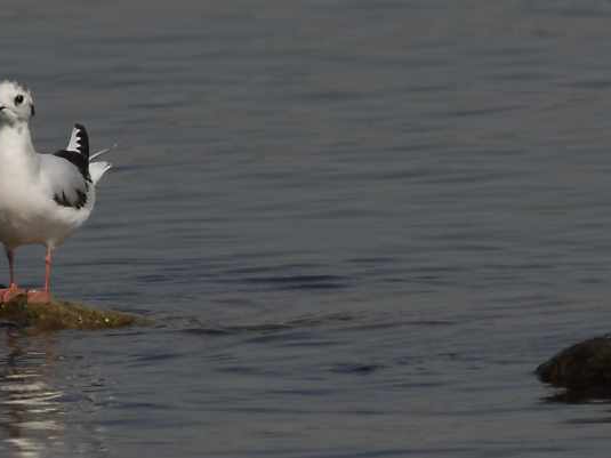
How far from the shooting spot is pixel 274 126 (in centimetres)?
2380

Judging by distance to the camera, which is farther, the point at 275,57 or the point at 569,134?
the point at 275,57

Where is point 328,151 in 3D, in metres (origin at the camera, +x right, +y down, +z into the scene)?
(0.23, -0.79, 22.67)

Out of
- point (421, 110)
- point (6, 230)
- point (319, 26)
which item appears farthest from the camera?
point (319, 26)

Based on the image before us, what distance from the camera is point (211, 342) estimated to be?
15.4 m

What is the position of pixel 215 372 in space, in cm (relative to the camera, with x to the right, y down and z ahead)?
(-58, 92, 1431)

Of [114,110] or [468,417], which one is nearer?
[468,417]

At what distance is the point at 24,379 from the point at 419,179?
7701mm

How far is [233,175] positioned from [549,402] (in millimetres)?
9039

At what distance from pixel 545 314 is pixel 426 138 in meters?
7.29

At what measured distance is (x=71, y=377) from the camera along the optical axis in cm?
1430

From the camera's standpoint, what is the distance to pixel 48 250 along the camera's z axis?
16644 mm

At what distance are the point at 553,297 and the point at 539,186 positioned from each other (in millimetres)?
4314

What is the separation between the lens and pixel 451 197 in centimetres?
2048

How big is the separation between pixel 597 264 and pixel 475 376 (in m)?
3.95

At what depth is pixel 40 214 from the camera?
16.1 metres

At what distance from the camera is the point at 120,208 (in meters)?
20.6

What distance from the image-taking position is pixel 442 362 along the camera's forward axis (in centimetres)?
1447

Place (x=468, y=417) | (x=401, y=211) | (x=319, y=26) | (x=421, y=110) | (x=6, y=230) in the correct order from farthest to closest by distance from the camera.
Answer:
(x=319, y=26) > (x=421, y=110) > (x=401, y=211) > (x=6, y=230) > (x=468, y=417)

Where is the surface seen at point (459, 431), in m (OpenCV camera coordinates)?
(0.85, 1.11, 12.31)

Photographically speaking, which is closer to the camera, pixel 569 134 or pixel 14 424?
pixel 14 424

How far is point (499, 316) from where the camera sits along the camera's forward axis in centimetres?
1594

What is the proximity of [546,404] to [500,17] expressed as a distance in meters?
18.3
